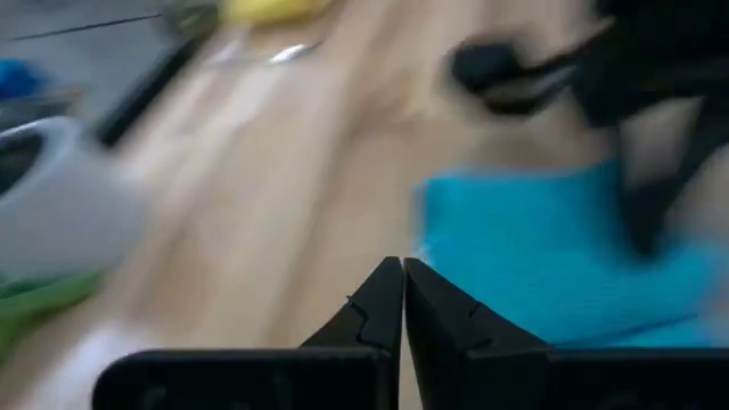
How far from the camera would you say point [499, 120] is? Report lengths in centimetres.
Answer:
23.3
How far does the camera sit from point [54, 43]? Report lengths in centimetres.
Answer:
322.1
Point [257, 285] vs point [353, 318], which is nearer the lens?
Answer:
point [353, 318]
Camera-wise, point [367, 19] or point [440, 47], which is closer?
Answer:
point [440, 47]
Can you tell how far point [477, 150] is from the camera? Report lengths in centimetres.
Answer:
22.8
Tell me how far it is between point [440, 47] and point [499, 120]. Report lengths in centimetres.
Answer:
11.0
